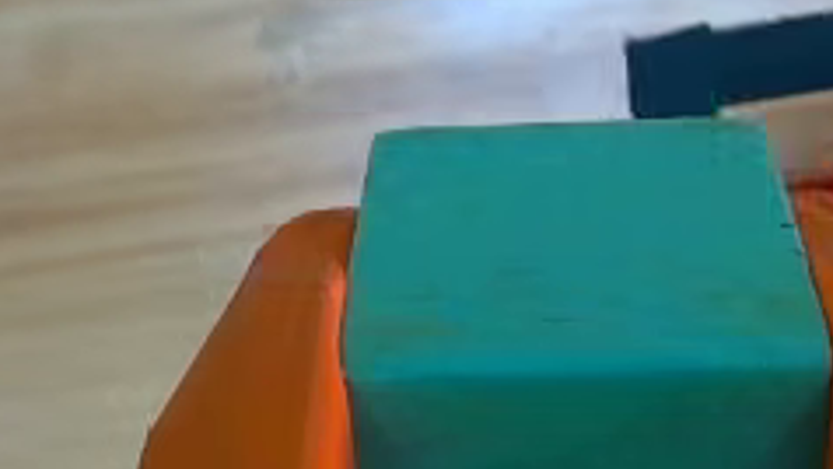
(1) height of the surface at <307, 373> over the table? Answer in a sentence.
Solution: Measured up from the table, the surface at <307, 373> is at 21.1 centimetres.
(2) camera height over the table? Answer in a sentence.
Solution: The camera is 30.7 centimetres above the table.
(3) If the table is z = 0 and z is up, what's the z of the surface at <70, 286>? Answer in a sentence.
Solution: The surface at <70, 286> is 0.0 centimetres above the table.
